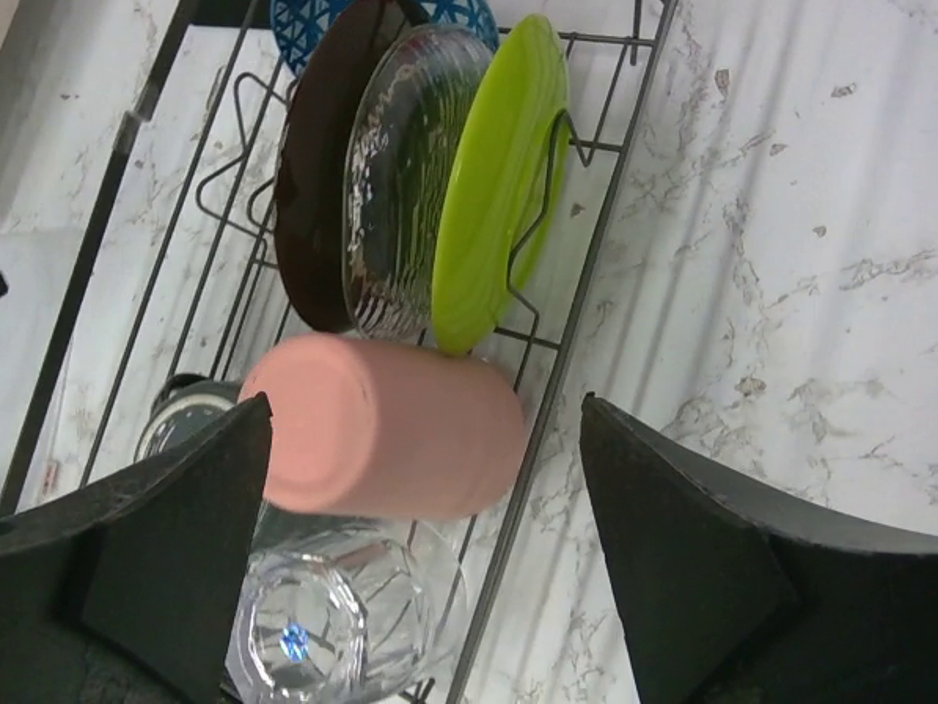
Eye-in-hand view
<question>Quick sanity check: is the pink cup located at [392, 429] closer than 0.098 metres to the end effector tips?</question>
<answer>Yes</answer>
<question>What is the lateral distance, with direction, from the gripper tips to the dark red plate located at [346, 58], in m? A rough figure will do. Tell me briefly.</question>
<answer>For the dark red plate: 0.03 metres left.</answer>
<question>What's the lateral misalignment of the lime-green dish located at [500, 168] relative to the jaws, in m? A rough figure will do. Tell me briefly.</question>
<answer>About 0.03 metres right, I think.</answer>
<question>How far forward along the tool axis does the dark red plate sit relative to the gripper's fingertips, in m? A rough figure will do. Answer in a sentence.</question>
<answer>That'd be 0.15 metres.</answer>
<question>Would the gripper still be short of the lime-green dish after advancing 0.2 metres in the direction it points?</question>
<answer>No</answer>
